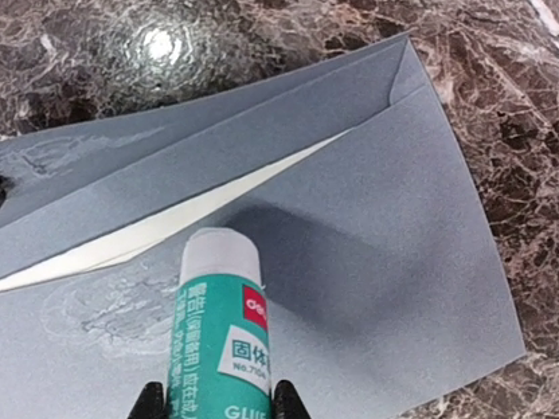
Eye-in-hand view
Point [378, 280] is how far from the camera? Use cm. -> The camera is 14.0cm from point [378, 280].
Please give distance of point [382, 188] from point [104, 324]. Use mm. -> I get 104mm.
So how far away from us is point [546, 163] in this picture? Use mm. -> It's about 130mm away.
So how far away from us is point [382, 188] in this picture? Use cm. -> Its depth is about 13.7cm.
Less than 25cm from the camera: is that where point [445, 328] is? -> Yep
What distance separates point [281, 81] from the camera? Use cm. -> 13.6cm or so.
